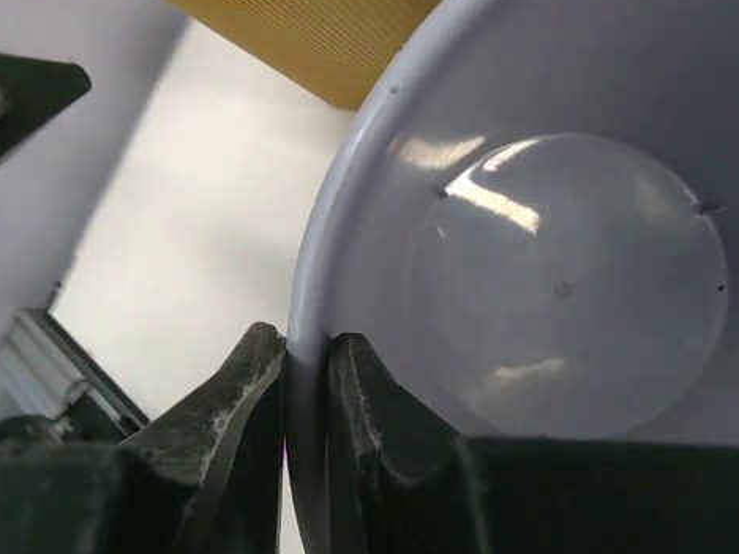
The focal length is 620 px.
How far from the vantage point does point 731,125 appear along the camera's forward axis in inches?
7.44

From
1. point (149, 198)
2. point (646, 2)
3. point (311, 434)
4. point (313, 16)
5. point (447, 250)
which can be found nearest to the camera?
point (311, 434)

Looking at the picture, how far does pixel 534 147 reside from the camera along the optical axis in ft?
0.640

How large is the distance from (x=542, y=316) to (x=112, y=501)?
18.5 centimetres

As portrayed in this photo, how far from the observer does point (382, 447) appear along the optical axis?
0.077 m

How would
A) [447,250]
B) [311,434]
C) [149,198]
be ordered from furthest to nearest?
[149,198], [447,250], [311,434]

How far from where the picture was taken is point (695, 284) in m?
0.209

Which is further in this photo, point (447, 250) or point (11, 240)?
point (11, 240)

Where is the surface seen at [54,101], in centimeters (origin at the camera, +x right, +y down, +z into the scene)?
(-15.2, -8.5, 28.5)

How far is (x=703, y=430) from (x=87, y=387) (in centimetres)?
61.3

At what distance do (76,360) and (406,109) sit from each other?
2.153ft

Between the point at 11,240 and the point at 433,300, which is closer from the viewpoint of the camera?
the point at 433,300

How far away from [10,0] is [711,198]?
68.2 cm

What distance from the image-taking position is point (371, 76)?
0.452 m

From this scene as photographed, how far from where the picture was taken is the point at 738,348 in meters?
0.210

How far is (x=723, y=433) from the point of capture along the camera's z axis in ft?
0.678

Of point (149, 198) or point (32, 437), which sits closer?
point (32, 437)

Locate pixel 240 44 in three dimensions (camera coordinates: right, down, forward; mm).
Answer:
(-95, -170, 445)

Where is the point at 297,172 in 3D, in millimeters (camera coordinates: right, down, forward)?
(-68, -98, 579)

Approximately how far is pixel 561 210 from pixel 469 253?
31 millimetres

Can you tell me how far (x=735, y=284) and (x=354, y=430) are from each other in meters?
0.172

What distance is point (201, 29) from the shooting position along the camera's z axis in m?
0.700

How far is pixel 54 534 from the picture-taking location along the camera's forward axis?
29 mm
